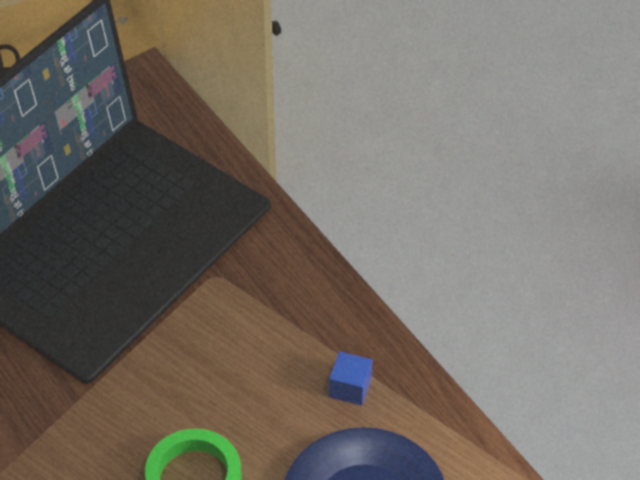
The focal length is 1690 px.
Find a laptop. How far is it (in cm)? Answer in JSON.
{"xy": [99, 202], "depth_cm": 208.8}
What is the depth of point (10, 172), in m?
2.02
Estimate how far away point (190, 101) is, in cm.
221.2
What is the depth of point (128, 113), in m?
2.15
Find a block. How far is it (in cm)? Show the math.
Location: (350, 378)
Endpoints: (344, 400), (355, 356)
Size in pixels = √((355 − 344)² + (400 − 356)²) = 45 px
Physical size ≈ 5.1 cm
Depth = focal length × physical size / size in pixels = 1690 × 5.1 / 45 = 191.5 cm
